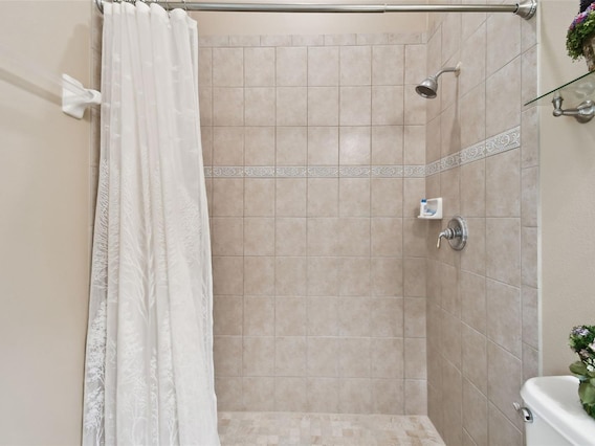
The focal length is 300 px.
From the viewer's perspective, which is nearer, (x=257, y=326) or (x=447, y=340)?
(x=447, y=340)

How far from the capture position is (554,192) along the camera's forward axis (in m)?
0.86

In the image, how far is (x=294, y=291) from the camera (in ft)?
5.84

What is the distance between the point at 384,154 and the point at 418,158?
0.20m

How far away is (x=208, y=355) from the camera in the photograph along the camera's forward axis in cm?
106

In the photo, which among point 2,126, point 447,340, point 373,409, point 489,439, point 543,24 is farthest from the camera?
point 373,409

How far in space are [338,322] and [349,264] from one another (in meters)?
0.36

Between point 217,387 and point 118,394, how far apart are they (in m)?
0.95

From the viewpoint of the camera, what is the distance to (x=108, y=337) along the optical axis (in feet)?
3.20

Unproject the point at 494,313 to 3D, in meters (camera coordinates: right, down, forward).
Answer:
(0.75, 0.34, 1.11)

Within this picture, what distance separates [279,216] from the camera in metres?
1.78

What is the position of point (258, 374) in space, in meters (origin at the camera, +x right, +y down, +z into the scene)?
(-0.23, 0.91, 1.79)

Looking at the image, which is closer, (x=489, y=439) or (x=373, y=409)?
(x=489, y=439)

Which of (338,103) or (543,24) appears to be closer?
(543,24)

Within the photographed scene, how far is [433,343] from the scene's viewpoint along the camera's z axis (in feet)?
5.45

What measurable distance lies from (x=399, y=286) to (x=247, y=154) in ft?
3.95

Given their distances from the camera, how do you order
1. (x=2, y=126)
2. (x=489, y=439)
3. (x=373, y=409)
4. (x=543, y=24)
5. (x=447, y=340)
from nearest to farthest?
(x=2, y=126), (x=543, y=24), (x=489, y=439), (x=447, y=340), (x=373, y=409)

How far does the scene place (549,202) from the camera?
34.6 inches

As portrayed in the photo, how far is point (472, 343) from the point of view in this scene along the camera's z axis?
126 cm

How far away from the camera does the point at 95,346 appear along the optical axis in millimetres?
993

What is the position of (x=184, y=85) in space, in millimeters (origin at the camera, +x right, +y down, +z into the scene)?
(-380, -467, 1012)

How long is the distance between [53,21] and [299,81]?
1.17 m

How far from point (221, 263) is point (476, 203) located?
4.49ft
